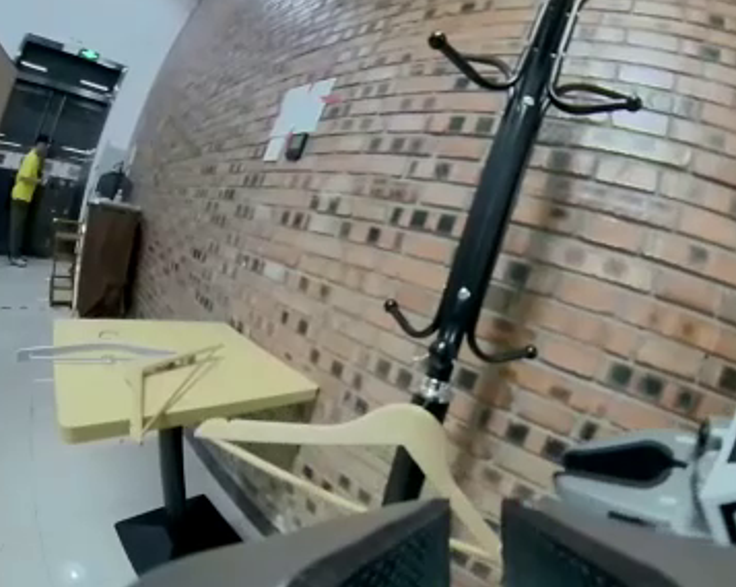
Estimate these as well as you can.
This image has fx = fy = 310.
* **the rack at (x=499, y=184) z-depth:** 13.4 inches.
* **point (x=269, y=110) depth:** 51.0 inches.
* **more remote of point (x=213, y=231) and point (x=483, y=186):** Point (x=213, y=231).
